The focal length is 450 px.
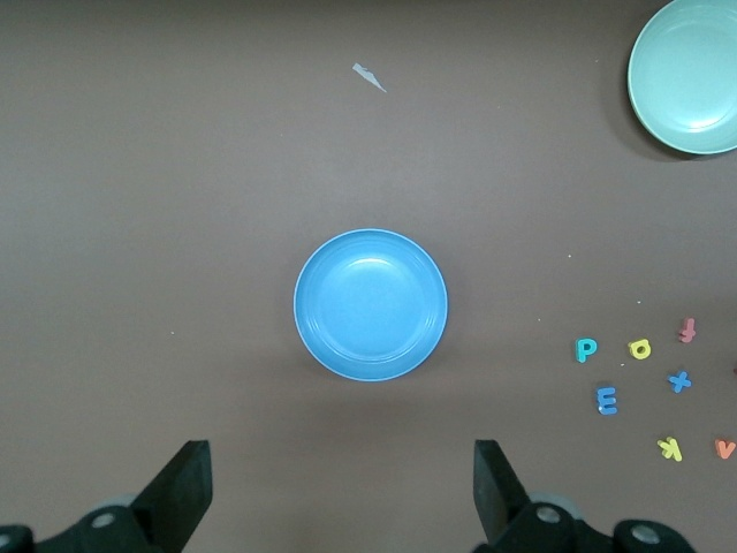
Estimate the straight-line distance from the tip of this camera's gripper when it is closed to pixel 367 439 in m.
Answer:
0.471

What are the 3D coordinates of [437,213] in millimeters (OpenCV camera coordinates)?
(86, -89, 588)

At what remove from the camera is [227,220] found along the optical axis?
0.592 metres

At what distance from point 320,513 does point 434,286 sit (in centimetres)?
35.3

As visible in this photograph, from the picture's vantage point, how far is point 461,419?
606 mm

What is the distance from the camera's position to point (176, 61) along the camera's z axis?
0.579 meters

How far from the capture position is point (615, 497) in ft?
2.006

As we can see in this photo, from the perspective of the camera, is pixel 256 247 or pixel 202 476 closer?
pixel 202 476

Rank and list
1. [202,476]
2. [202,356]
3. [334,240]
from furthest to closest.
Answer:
[202,356]
[334,240]
[202,476]

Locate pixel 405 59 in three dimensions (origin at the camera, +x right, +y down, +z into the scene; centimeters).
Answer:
(4.4, -28.8, 57.5)

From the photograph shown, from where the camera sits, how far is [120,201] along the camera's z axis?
0.592m

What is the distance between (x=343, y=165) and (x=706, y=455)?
63.1 centimetres

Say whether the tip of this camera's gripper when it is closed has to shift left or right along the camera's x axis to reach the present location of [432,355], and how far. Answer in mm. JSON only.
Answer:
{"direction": "right", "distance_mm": 91}

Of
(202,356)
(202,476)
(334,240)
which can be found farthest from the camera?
(202,356)

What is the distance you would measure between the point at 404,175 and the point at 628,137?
0.296m

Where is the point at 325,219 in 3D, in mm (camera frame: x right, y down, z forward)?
(-62, -82, 590)

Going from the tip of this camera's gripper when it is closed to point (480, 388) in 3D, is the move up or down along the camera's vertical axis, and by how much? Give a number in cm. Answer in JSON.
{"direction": "down", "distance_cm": 8.3}

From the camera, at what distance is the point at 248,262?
0.595m

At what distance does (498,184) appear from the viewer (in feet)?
1.917

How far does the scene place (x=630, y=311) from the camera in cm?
59.3

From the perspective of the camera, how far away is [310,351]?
602 mm

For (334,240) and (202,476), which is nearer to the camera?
(202,476)

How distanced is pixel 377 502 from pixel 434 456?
103mm

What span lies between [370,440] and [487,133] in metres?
0.440

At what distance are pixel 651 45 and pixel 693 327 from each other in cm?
37.1

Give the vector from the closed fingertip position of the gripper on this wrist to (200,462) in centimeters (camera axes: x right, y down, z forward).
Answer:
(-4.4, -0.5, -2.3)

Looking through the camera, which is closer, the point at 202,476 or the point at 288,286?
the point at 202,476
